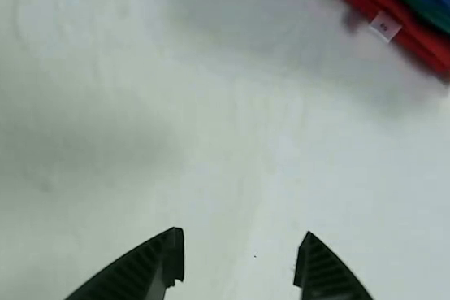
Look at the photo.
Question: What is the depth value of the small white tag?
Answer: 7.6 in.

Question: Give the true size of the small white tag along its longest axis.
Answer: 0.6 in.

